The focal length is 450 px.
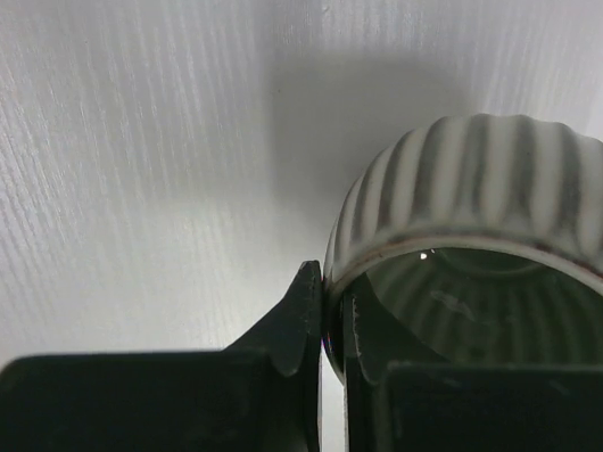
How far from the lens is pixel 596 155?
101 millimetres

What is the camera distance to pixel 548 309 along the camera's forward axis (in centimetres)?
14.3

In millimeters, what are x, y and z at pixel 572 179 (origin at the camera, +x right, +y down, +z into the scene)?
(60, -10, 94)

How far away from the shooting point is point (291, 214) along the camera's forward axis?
0.172 meters

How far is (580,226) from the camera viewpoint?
0.089 meters

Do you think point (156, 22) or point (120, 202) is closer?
point (156, 22)

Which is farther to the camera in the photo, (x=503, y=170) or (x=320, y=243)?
(x=320, y=243)

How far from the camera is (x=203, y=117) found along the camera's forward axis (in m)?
0.145

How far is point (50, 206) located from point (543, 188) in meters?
0.144

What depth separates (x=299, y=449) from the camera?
64mm

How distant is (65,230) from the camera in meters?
0.153

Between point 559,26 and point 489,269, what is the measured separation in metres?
0.096

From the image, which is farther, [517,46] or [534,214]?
[517,46]

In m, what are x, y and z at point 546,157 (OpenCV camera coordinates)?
(0.056, -0.016, 0.097)

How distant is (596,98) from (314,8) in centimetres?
13.2

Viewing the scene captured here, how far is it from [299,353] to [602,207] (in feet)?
0.238

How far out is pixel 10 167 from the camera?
13.8 cm

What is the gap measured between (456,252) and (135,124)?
117 mm

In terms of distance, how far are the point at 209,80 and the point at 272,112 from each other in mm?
23

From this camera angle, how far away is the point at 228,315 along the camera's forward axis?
0.190m

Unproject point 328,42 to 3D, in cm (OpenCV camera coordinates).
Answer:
(0.9, -6.0, 14.3)

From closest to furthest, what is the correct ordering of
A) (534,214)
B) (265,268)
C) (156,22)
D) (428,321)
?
1. (534,214)
2. (156,22)
3. (428,321)
4. (265,268)

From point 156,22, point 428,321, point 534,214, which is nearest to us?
point 534,214
